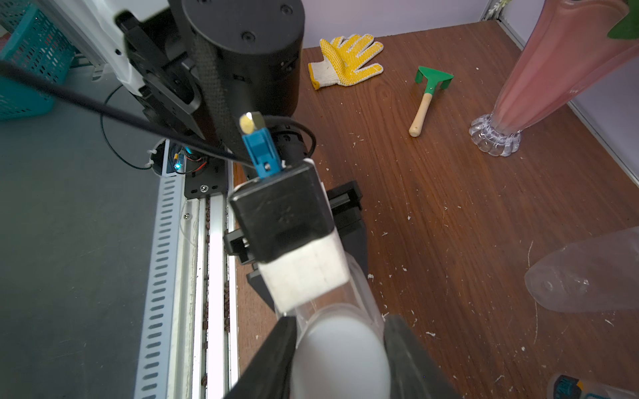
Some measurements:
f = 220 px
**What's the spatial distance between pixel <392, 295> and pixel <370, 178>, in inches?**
7.4 inches

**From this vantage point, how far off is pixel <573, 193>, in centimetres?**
40.4 centimetres

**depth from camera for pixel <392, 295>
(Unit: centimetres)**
33.1 centimetres

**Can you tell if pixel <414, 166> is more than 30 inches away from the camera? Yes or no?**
no

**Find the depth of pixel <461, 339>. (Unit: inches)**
12.1 inches

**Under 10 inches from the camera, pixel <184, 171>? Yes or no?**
no

